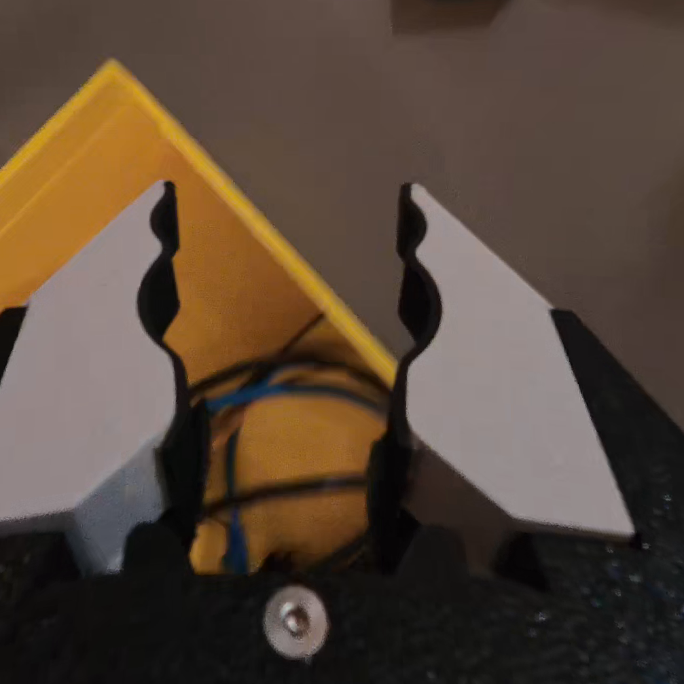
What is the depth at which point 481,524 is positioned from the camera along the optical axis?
72 millimetres

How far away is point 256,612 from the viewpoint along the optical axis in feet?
0.181

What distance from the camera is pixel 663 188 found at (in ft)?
0.984

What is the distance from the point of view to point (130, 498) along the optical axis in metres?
0.069

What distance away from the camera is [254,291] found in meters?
0.325

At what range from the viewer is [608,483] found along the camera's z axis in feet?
0.239

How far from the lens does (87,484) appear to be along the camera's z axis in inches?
2.57

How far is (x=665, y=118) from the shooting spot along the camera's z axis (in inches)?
11.52

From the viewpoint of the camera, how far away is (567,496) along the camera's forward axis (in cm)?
7.1
